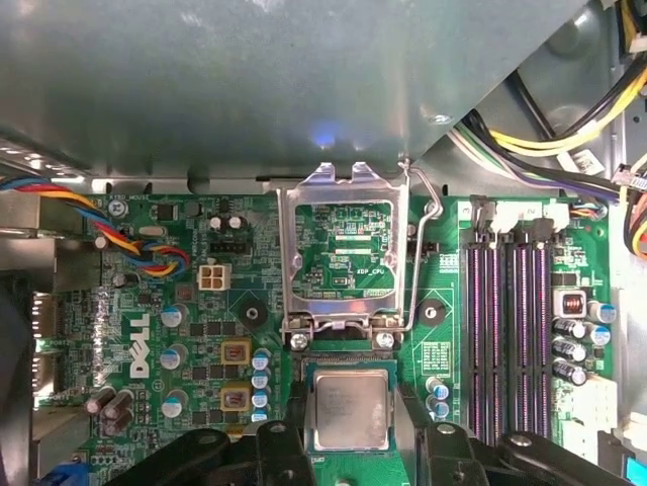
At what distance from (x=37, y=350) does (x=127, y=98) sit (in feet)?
0.414

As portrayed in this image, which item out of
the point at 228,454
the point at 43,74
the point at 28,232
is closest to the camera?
the point at 43,74

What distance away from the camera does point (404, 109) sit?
9.7cm

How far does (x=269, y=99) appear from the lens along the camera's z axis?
91 millimetres

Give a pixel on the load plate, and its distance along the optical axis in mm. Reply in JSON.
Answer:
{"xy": [344, 183], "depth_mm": 145}

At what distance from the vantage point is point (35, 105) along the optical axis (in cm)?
9.5

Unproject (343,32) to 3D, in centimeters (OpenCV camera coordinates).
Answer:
(0.3, -3.5, 6.4)

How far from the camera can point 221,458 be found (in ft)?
0.321

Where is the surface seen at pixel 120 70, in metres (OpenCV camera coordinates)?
(-0.039, -0.035, 0.077)

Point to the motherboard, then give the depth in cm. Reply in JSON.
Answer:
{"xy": [201, 304], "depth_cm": 16.7}

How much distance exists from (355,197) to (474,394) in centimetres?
9.6

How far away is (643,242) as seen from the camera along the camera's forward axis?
15.9cm

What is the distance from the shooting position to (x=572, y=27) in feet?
0.625

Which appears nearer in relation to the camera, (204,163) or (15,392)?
(15,392)

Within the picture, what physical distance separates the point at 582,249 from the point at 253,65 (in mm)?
167

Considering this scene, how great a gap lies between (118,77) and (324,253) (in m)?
0.106

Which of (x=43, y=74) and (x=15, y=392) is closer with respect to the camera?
(x=43, y=74)

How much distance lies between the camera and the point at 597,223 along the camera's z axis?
0.578 feet

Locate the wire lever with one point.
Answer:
(437, 208)

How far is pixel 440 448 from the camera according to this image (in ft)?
0.334
